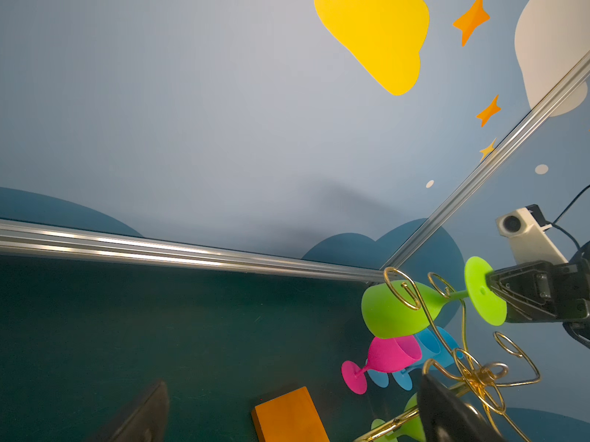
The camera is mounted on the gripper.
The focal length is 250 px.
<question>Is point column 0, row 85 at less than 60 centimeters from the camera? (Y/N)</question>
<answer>Y</answer>
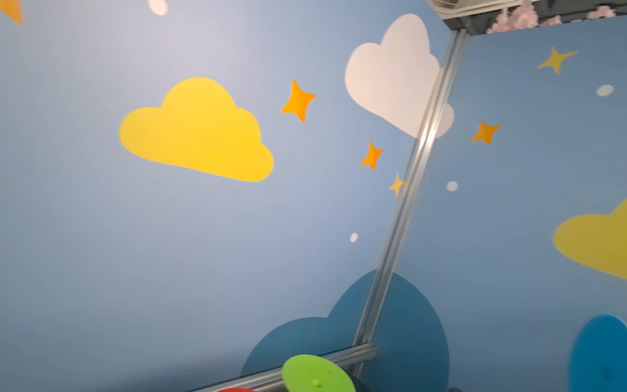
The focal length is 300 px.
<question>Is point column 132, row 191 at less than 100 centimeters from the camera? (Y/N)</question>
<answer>Y</answer>
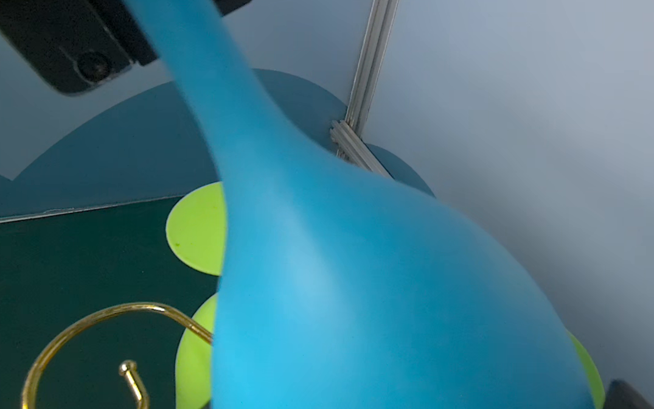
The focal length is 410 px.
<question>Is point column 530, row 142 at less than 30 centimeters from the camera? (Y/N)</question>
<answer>N</answer>
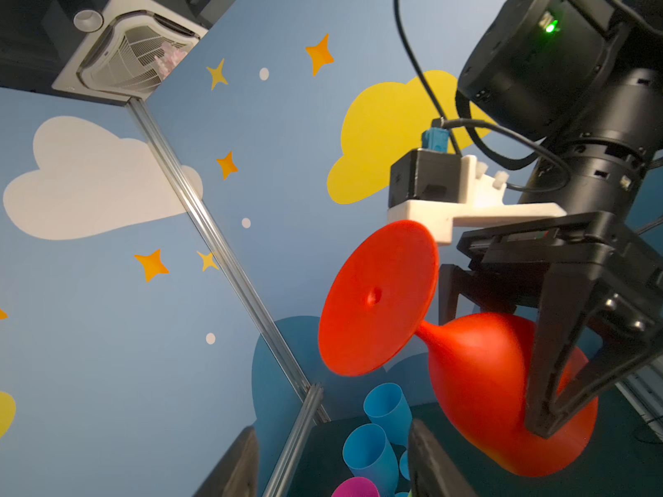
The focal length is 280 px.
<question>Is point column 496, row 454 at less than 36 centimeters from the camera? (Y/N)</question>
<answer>Y</answer>
